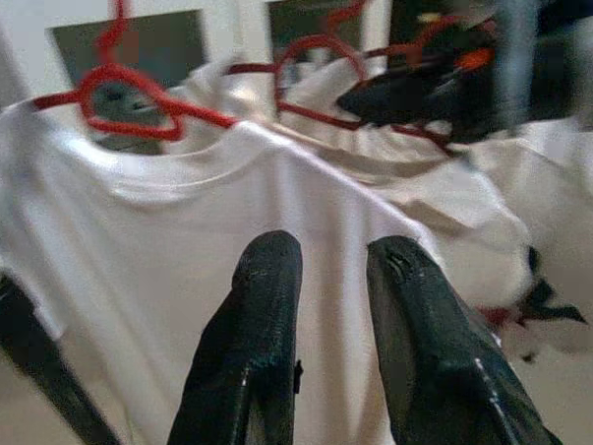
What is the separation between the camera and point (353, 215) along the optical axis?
0.700ft

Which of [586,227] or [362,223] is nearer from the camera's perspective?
[362,223]

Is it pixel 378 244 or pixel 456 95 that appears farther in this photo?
pixel 456 95

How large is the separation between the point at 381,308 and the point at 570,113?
20.2cm

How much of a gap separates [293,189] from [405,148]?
0.711 ft

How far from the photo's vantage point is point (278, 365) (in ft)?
0.203

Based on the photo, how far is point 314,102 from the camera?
39.4cm

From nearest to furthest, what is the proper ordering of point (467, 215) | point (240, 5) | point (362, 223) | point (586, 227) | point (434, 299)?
point (434, 299) → point (362, 223) → point (467, 215) → point (586, 227) → point (240, 5)

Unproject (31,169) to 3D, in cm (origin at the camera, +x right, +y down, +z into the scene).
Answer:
(-18.3, -3.6, 27.7)

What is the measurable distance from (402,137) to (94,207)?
0.280 meters

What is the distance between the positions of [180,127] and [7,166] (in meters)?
0.135

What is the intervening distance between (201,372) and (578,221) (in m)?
0.464

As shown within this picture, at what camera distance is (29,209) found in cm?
28.9

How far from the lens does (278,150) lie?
20.9 centimetres

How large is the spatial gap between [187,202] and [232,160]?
0.052 m

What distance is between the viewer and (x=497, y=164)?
39.6 cm

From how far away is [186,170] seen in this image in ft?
0.841

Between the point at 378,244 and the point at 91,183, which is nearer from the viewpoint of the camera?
the point at 378,244

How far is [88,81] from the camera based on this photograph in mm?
237

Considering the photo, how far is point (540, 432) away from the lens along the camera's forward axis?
0.061 meters

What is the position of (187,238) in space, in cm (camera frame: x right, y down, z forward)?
(-7.6, 1.1, 28.0)

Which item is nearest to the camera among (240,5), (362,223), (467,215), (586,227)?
(362,223)

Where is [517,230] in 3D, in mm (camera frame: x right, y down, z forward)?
(170, 6, 307)
